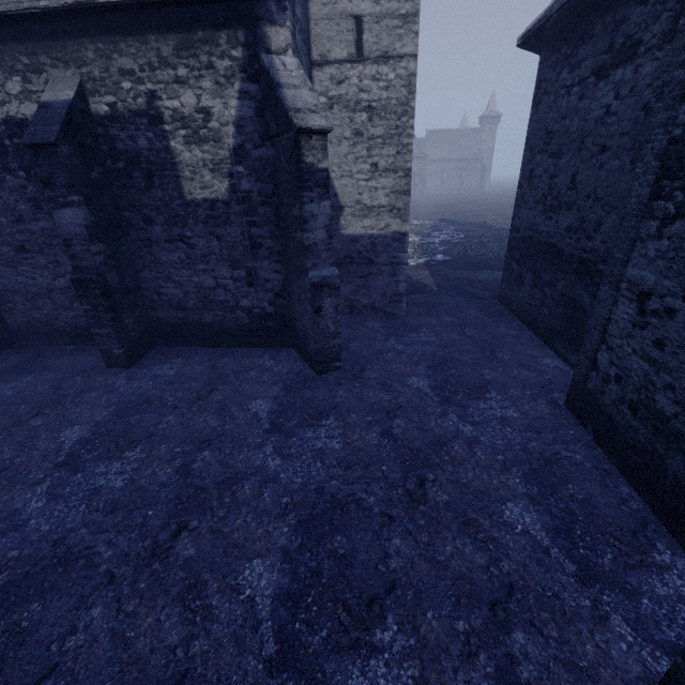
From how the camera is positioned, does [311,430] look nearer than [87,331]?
Yes

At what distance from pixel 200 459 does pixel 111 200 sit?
6243 millimetres

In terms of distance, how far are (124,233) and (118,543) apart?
677 centimetres

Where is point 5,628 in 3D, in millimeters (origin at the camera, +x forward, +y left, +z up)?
(3498, 3438, -2924)

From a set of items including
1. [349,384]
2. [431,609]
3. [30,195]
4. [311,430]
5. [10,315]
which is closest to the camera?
[431,609]

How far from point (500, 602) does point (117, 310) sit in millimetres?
8834

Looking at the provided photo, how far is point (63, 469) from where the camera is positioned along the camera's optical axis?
545 cm

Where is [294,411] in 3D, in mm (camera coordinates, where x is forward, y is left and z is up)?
(6598, 917, -1330)

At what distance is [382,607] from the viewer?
3561 millimetres

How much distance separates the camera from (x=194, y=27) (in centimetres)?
630

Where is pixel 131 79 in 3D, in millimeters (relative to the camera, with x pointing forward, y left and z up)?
(6742, 4161, 5173)

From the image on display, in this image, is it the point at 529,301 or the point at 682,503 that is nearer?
the point at 682,503

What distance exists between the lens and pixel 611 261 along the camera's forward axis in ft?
17.2

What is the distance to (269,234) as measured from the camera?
25.6 ft

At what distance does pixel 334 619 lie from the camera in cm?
348

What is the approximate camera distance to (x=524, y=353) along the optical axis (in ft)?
27.5

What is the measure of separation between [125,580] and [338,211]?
29.6 feet

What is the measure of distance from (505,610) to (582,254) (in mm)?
6751

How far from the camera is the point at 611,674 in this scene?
9.94ft

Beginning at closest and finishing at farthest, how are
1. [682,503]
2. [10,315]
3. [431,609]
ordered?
[431,609], [682,503], [10,315]

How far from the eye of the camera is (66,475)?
5.32m

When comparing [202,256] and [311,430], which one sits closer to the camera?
[311,430]

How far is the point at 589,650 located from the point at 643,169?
18.7 ft
